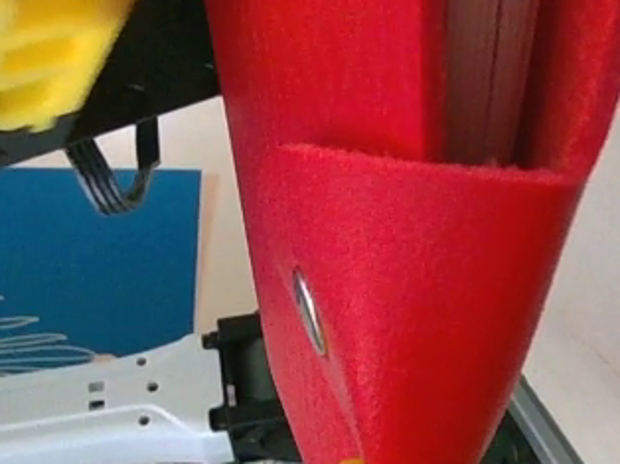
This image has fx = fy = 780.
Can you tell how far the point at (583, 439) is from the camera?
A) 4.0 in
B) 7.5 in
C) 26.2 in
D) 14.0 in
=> D) 14.0 in
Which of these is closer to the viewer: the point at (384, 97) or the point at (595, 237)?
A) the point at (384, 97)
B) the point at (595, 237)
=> A) the point at (384, 97)
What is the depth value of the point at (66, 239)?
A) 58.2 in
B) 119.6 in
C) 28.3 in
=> C) 28.3 in
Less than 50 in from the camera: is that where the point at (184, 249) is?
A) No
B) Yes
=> B) Yes
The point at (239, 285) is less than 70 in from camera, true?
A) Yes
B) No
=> A) Yes
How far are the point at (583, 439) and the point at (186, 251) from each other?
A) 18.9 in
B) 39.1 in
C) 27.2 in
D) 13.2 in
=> A) 18.9 in
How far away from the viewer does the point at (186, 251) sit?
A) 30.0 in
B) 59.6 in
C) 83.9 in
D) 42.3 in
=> A) 30.0 in
